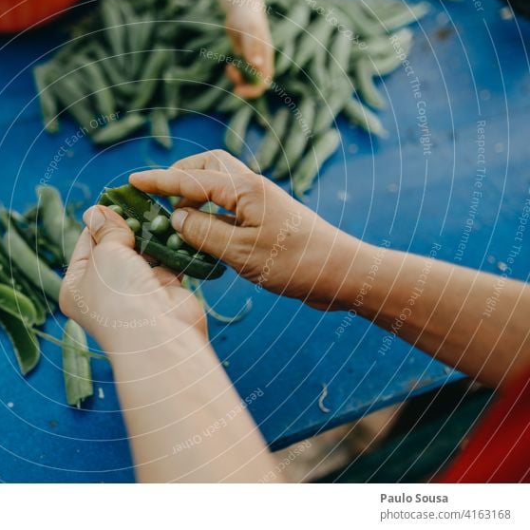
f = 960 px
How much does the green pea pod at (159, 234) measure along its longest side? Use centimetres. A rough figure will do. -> Looks like 9 cm.
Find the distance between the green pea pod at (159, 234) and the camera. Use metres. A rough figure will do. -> It's roughly 0.63 m from the lens.
